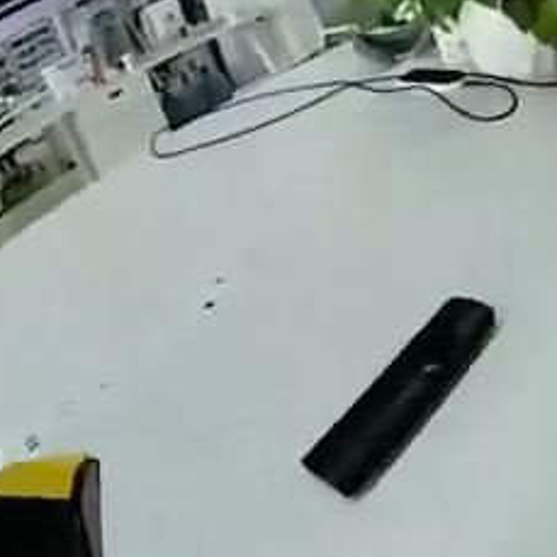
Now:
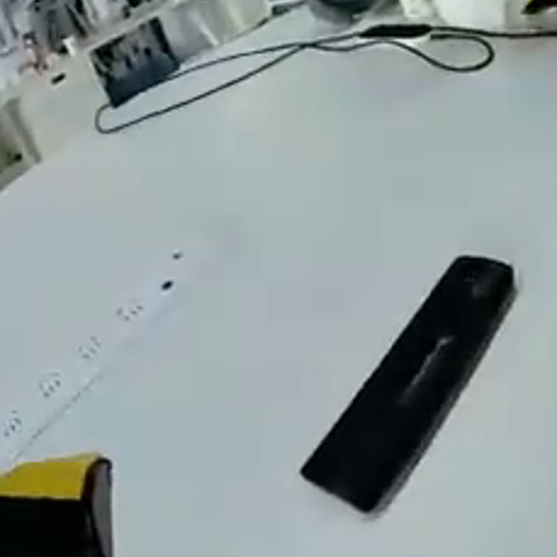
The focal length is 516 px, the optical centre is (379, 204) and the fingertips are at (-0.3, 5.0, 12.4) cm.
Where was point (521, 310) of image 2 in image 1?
[499, 345]
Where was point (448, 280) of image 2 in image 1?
[440, 317]
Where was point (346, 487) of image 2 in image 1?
[335, 476]
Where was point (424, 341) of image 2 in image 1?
[414, 365]
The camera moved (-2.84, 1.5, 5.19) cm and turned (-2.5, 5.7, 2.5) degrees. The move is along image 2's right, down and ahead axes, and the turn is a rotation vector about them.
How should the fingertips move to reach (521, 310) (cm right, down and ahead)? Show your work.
Match in image 1: (499, 345)
Lens distortion: small
Without the rotation = (499, 345) rotated by (2.5, -5.7, -2.5) degrees = (450, 315)
Parallax in x = 450 - 521 = -71 px
Pixels from centre = 450 - 379 = 71 px
Depth = (focal length · move right - pixels from centre · move ahead) / parallax = (516 · (-2.84) - 71 · 5.19) / (-71) = (-1465.44 - 368.49) / (-71) = -1833.93 / (-71) = 25.8 cm
Right of the camera ≈ 7.4 cm
Down from the camera ≈ 5.5 cm
Offset = (right, down, depth) - fingertips = (7.4, 5.5, 25.8) - (-0.3, 5.0, 12.4) = (7.7, 0.5, 13.4) cm
Between the fingers? no
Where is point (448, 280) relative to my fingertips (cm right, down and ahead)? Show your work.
Match in image 1: (440, 317)
Lens distortion: small
Without the rotation = (440, 317) rotated by (2.5, -5.7, -2.5) degrees = (392, 291)
Parallax in x = 392 - 448 = -56 px
Pixels from centre = 392 - 379 = 13 px
Depth = (focal length · move right - pixels from centre · move ahead) / parallax = (516 · (-2.84) - 13 · 5.19) / (-56) = (-1465.44 - 67.47) / (-56) = -1532.91 / (-56) = 27.4 cm
Right of the camera = (x - centre x) · depth / focal length = (448 - 379) · 27.4 / 516 = 3.7 cm
Down from the camera = (y - centre y) · depth / focal length = (280 - 204) · 27.4 / 516 = 4.0 cm
Offset = (right, down, depth) - fingertips = (3.7, 4.0, 27.4) - (-0.3, 5.0, 12.4) = (4.0, -1.0, 15.0) cm
Between the fingers? no
